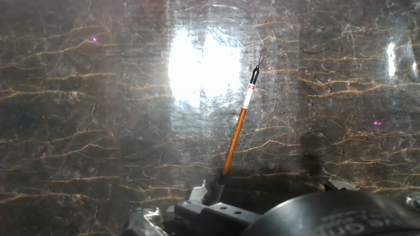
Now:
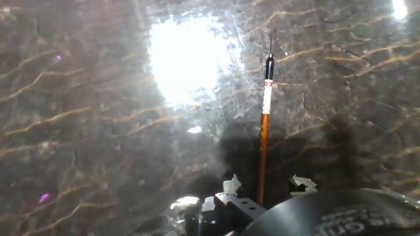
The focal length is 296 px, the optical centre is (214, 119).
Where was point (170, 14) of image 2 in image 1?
[191, 20]
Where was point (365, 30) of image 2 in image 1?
[332, 64]
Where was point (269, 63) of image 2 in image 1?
[255, 72]
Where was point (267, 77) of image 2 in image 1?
[251, 81]
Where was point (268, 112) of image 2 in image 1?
[246, 107]
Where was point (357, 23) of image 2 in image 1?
[328, 58]
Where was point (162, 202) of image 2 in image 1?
[151, 157]
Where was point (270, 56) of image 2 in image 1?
[257, 67]
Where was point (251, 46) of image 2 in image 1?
[245, 57]
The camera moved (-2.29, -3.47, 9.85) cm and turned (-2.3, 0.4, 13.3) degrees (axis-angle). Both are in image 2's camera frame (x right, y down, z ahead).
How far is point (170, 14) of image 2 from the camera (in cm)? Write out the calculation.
Same point in image 1: (191, 20)
Lens distortion: small
Corrected for the turn = (191, 20) rotated by (2.3, -0.4, -13.3) degrees = (165, 15)
Disparity in x = 165 - 170 = -5 px, too small to triangulate
Depth: about 31.9 cm
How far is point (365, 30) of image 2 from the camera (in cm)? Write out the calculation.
Same point in image 1: (332, 64)
Lens distortion: small
Corrected for the turn = (332, 64) rotated by (2.3, -0.4, -13.3) degrees = (314, 26)
Disparity in x = 314 - 365 = -51 px
Pixels from centre = 314 - 214 = 100 px
Depth = (focal length * move right - pixels from centre * move ahead) / disparity = (296 * (-2.29) - 100 * 9.85) / (-51) = (-677.84 - 985) / (-51) = -1662.84 / (-51) = 32.6 cm
